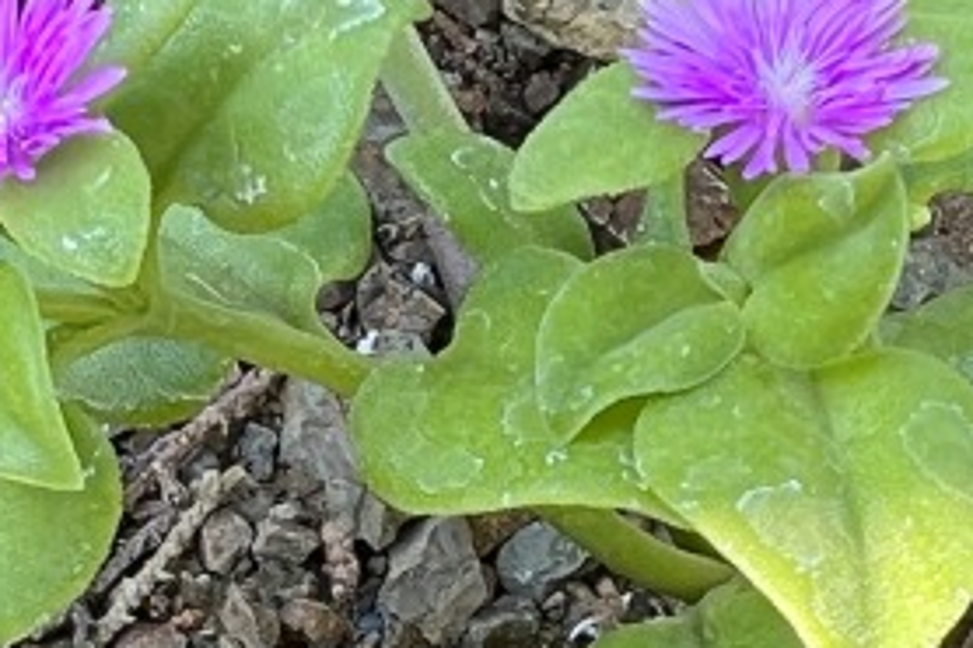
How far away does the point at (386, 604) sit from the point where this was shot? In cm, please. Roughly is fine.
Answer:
about 24 cm
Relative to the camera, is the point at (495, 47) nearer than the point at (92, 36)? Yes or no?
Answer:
no
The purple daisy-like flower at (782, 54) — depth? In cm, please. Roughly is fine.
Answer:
about 18 cm
